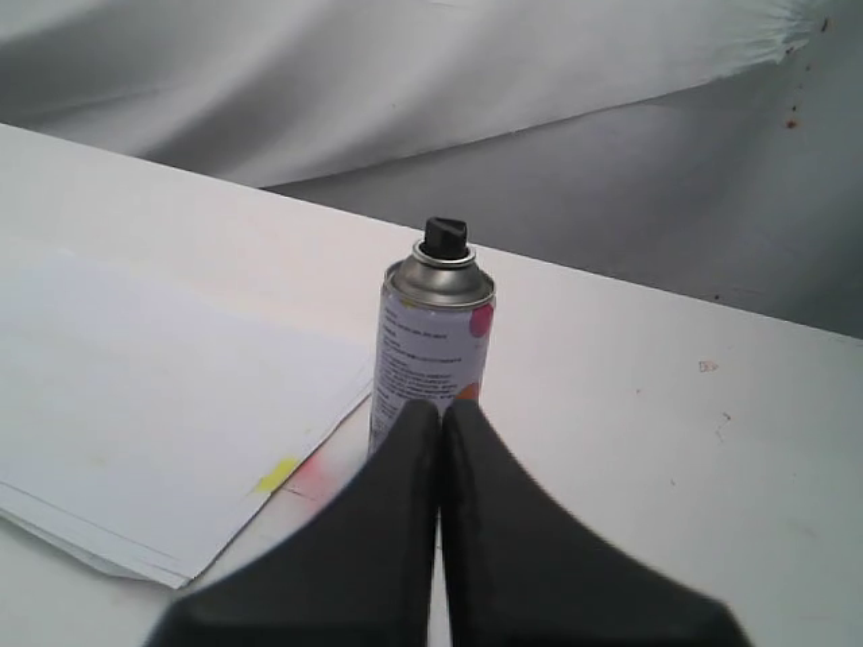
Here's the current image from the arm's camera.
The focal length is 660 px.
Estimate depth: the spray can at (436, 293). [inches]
12.6 inches
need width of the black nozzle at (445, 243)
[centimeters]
2.1 centimeters
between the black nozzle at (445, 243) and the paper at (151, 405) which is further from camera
the paper
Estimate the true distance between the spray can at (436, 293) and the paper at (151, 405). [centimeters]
21.8 centimeters
